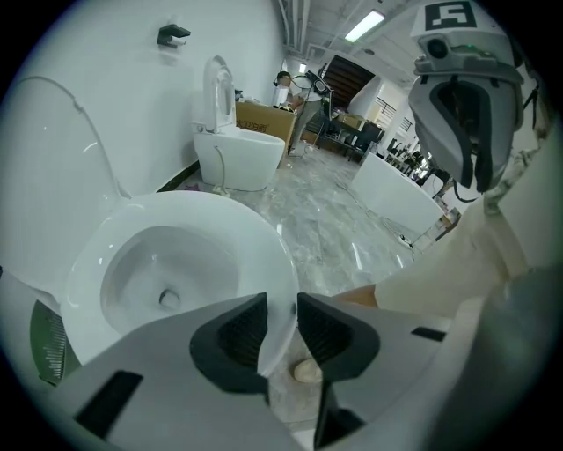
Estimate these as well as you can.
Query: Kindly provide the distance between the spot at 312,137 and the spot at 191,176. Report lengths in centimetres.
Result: Around 386.8 centimetres, point to point.
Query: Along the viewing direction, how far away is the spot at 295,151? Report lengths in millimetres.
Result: That's 2532 millimetres.
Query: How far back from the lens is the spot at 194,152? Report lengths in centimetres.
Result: Around 108.6 centimetres.
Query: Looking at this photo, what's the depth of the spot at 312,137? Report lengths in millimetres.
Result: It's 3634 millimetres away.
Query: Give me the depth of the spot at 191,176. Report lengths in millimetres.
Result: That's 1136 millimetres.
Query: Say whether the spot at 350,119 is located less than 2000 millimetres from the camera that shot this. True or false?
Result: False.
